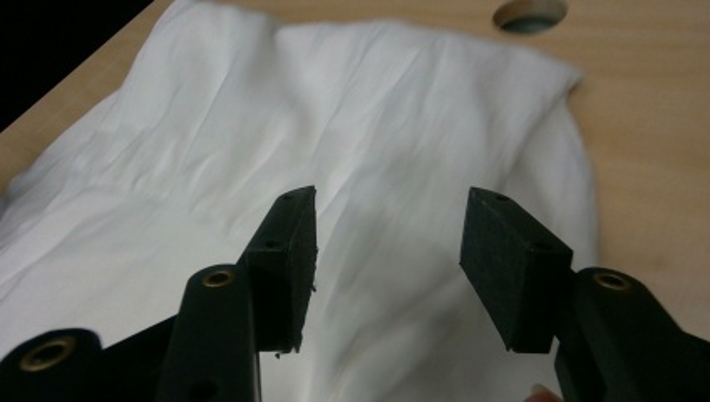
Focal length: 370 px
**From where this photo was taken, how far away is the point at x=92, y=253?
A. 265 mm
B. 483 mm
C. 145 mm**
A

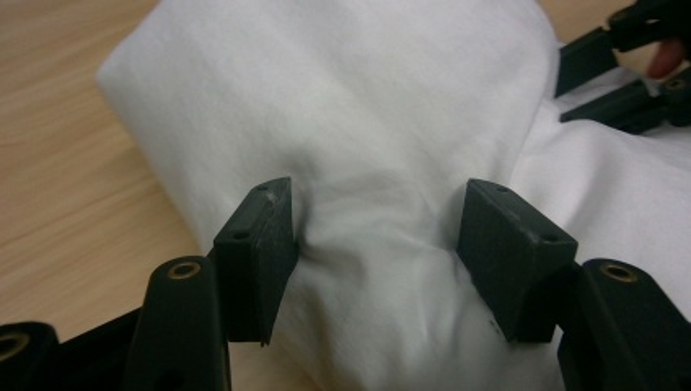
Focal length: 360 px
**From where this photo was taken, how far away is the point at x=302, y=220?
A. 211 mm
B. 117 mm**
B

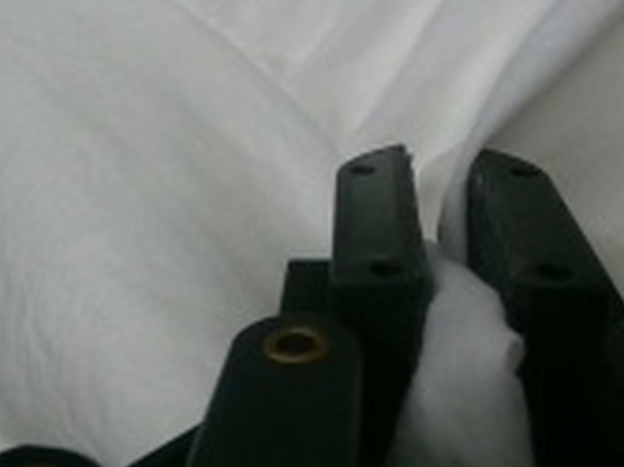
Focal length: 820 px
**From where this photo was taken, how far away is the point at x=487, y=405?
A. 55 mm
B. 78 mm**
B

